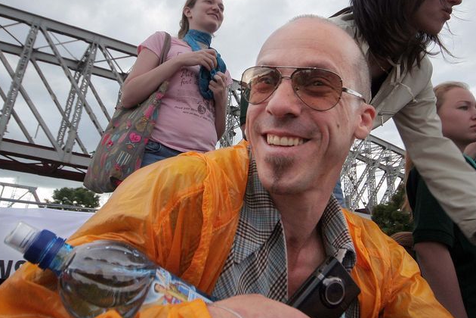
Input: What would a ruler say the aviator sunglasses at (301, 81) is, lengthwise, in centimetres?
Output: 14.5 cm
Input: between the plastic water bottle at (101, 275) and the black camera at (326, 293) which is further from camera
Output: the black camera
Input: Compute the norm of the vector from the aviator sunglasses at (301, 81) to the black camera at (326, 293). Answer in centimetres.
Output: 23.2 cm
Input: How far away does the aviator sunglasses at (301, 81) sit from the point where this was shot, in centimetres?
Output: 49.6 cm
